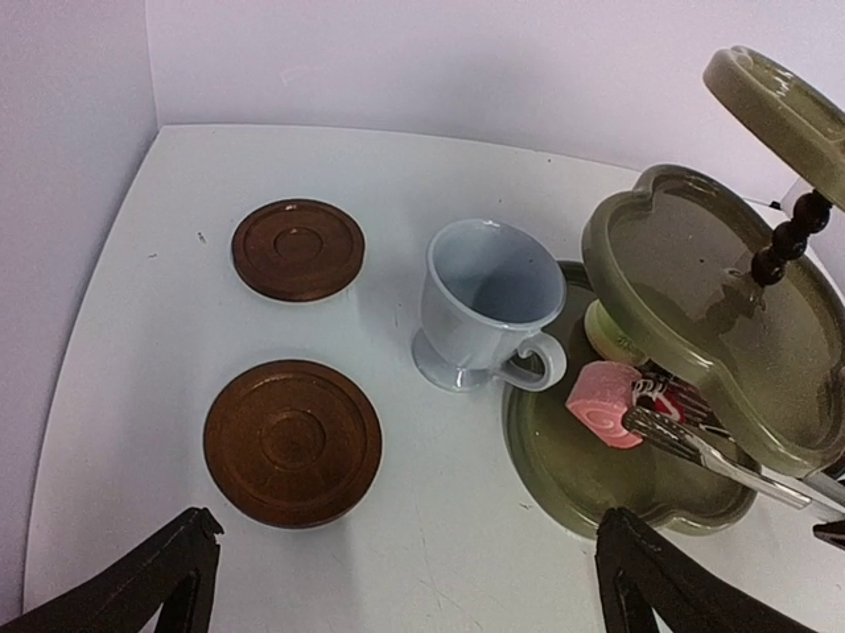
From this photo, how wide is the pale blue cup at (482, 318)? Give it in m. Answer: I'd estimate 0.084m.
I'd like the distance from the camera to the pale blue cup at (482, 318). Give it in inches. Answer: The depth is 9.2in.
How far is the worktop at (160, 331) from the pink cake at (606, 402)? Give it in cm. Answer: I get 31.4cm.
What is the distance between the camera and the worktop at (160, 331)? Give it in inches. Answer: Maybe 11.5in.
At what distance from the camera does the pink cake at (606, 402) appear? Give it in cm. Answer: Roughly 27.0cm.
